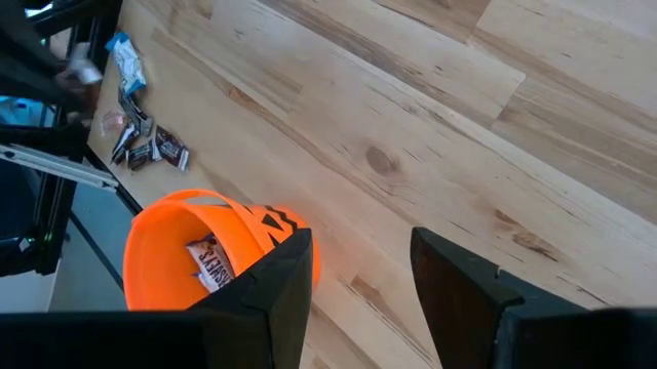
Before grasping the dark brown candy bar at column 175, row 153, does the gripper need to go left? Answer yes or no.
yes
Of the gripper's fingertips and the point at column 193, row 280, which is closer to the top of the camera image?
the gripper's fingertips
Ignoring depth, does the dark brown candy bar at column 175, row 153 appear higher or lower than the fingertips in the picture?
higher
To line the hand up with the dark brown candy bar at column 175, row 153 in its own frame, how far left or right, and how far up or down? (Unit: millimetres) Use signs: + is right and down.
[-209, 52]
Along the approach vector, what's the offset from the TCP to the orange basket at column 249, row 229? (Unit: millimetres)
124
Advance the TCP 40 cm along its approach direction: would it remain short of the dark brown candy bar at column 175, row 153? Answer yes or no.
no
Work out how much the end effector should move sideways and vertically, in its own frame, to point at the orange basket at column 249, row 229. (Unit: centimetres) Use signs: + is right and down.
[-7.3, 6.2]
